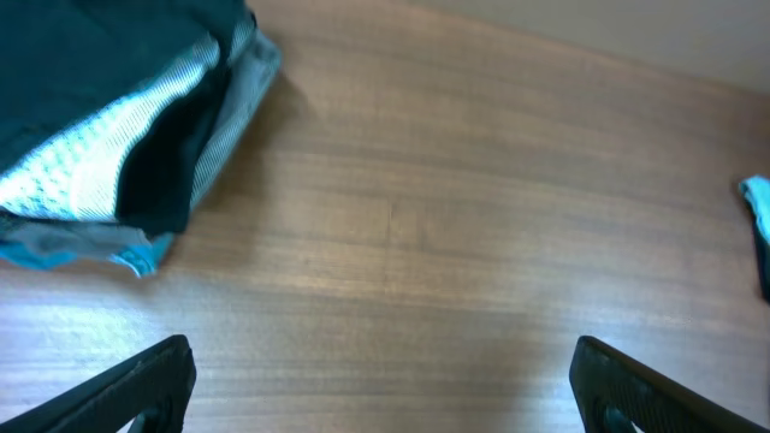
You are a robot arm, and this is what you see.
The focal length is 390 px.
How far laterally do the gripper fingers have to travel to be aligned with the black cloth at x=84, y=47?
left 20.2 centimetres
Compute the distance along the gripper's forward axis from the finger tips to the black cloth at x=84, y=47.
21.2 centimetres
